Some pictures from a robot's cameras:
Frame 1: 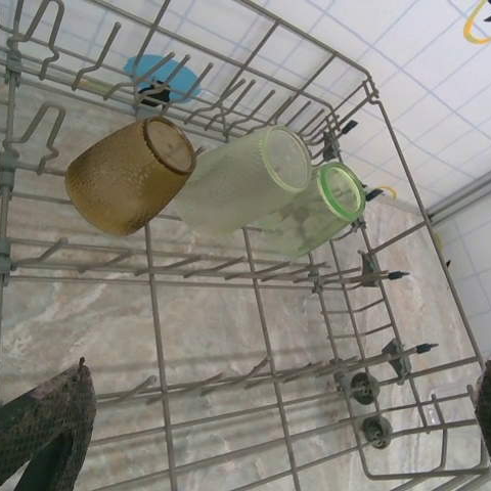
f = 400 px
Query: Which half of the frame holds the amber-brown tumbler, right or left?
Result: left
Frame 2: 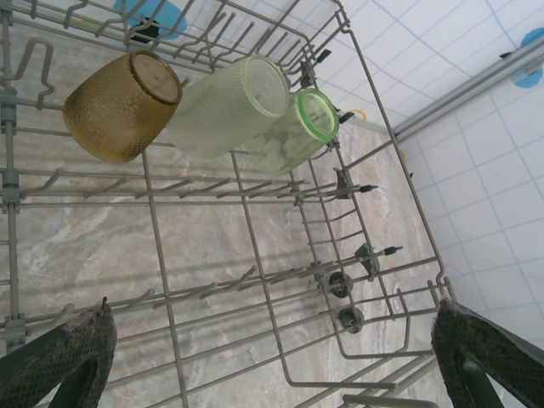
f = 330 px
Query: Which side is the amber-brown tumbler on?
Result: left
